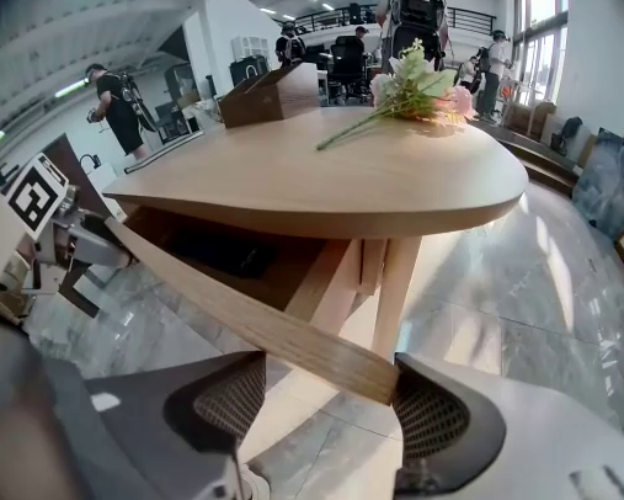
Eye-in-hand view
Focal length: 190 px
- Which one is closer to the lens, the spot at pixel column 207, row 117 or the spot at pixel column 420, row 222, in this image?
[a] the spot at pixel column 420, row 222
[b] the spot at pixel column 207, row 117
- [a] the spot at pixel column 420, row 222
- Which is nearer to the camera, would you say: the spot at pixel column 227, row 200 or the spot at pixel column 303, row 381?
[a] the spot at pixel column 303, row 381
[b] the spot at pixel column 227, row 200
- [b] the spot at pixel column 227, row 200
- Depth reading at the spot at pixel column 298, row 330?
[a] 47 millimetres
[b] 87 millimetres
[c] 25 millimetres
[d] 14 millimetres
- [b] 87 millimetres
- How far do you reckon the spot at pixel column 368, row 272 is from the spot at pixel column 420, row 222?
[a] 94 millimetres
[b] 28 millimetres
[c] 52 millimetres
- [a] 94 millimetres
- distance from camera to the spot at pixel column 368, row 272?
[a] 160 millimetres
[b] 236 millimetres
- [a] 160 millimetres
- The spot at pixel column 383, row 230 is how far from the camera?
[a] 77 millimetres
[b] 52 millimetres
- [a] 77 millimetres
